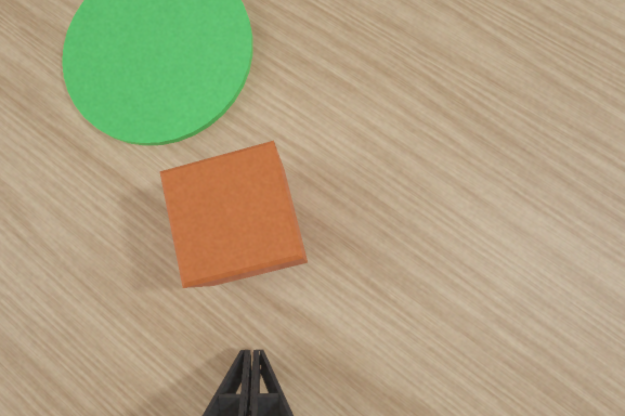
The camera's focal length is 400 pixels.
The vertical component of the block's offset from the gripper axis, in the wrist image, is 0.065 m up.
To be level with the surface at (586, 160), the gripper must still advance 0.033 m.
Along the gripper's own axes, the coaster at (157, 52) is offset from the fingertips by 0.045 m to the left, 0.112 m up and 0.081 m forward.
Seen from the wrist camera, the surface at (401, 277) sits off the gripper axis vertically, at 0.029 m up.
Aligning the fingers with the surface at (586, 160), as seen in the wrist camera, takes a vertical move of 0.073 m up.
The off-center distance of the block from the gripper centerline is 0.005 m to the left.
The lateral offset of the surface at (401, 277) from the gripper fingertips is 0.061 m to the right.
